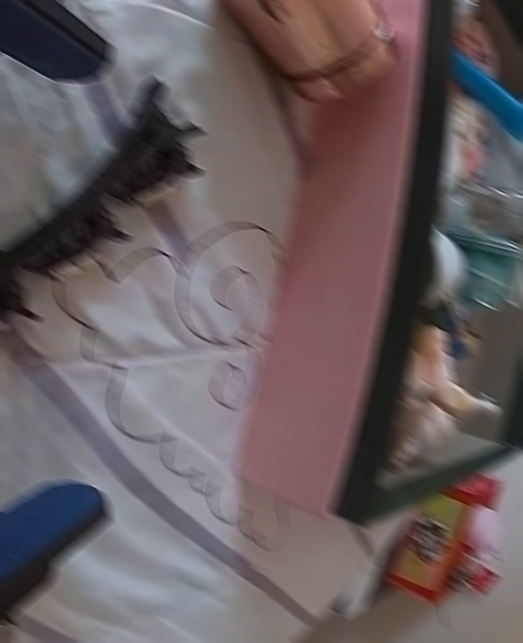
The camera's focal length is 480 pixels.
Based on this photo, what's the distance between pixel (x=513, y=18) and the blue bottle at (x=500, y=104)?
Roughly 7.4 centimetres in a straight line.
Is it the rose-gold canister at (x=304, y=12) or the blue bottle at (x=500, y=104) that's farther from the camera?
It's the blue bottle.
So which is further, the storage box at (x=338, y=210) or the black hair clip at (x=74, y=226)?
The storage box.
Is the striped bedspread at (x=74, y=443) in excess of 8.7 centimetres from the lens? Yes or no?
Yes.
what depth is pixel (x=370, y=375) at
Close to 15.2 centimetres.
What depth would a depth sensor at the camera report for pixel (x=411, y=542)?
Estimated at 111.4 centimetres.
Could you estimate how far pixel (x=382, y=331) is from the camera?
Close to 15.1 centimetres.
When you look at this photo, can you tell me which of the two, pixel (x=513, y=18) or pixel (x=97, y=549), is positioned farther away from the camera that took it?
The more distant is pixel (x=513, y=18).
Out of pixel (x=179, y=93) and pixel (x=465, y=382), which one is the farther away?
Looks like pixel (x=465, y=382).
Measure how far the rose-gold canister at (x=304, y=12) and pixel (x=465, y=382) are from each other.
Roughly 29.1 centimetres.
